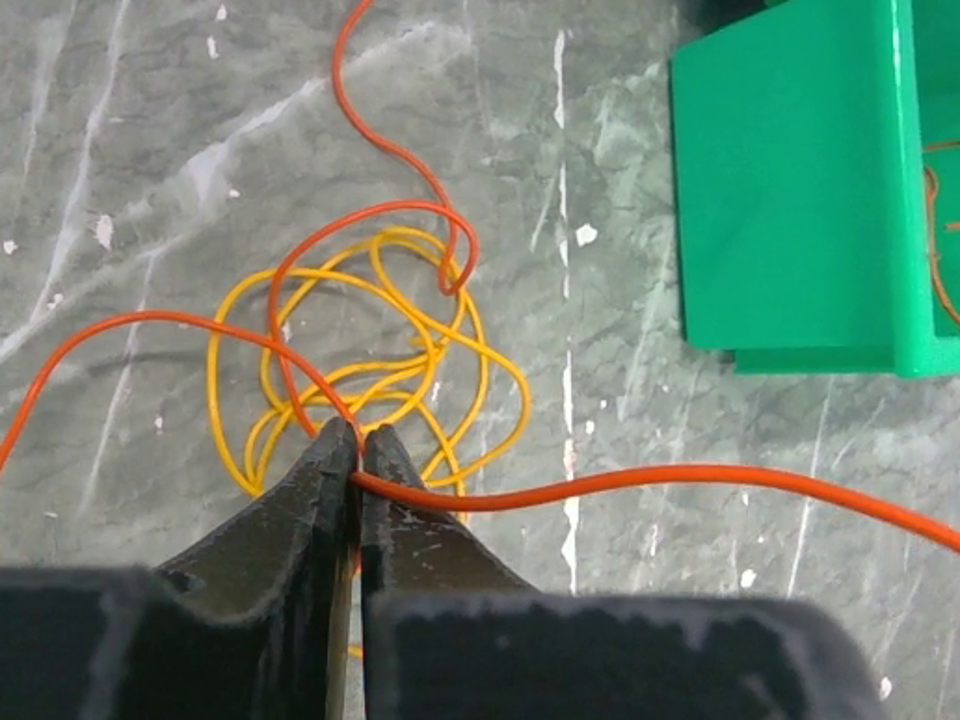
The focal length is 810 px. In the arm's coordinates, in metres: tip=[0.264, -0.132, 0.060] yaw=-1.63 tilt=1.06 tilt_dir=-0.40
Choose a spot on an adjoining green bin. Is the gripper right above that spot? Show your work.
Adjoining green bin: at (893, 58)
Spot straight below the gripper: (257, 428)
Offset right in the picture ≈ 0.135 m
Offset up in the picture ≈ 0.094 m
Picture right, in the arm's axes = (cos(yaw), sin(yaw)) = (cos(-1.63), sin(-1.63)) = (-0.059, -0.998)
Picture up, in the arm's axes = (-sin(yaw), cos(yaw)) = (0.998, -0.059)
Move = offset right × picture right + offset up × picture up = 0.135 × (-0.059, -0.998) + 0.094 × (0.998, -0.059) = (0.086, -0.140) m
New position = tip + move = (0.264, -0.132) + (0.086, -0.140) = (0.350, -0.272) m
Distance to move = √(0.086² + (-0.140)²) = 0.164 m
Lined up (within 0.02 m)? 0.164 ≥ 0.02, so no
